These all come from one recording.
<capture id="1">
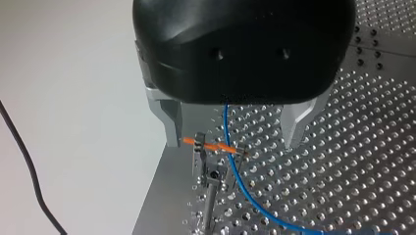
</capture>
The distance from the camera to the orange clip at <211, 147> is 7.3 in.
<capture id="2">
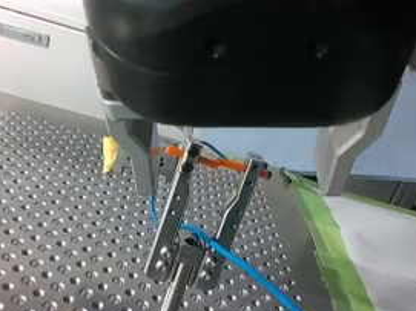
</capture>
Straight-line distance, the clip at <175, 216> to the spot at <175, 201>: 0.3 in.
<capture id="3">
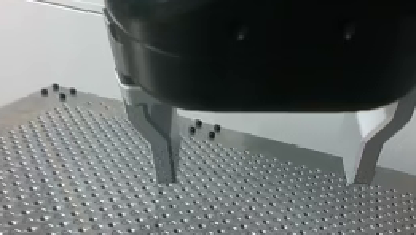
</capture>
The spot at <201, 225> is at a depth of 19.4 in.
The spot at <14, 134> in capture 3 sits 24.3 in from the camera.
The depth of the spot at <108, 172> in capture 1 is 13.9 in.
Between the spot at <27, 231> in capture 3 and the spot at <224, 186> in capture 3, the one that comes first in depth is the spot at <27, 231> in capture 3.
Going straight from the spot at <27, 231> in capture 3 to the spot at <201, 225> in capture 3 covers 6.5 in.
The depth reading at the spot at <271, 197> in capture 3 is 22.1 in.
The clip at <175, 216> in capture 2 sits 7.3 in from the camera.
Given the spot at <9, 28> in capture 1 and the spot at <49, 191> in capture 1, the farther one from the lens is the spot at <9, 28> in capture 1.
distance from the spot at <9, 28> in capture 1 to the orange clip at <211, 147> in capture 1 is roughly 19.2 in
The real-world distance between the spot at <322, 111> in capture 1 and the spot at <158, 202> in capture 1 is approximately 10.0 in.
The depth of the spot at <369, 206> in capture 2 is 26.0 in.
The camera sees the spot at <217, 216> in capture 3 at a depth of 20.0 in.
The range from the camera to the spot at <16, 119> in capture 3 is 25.9 in.
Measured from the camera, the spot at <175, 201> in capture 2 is 7.2 in away.
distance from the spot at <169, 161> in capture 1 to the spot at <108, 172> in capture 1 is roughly 2.8 in
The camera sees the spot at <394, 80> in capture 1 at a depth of 18.4 in.
